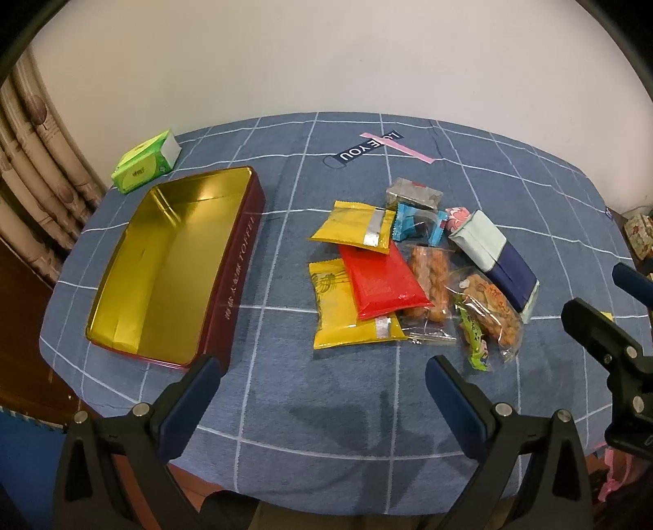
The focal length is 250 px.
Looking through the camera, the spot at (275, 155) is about 35.5 centimetres away.
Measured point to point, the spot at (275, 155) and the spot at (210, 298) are 27.2 centimetres apart.
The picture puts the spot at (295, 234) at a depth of 27.1 centimetres.
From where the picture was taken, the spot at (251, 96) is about 40.6 centimetres away.
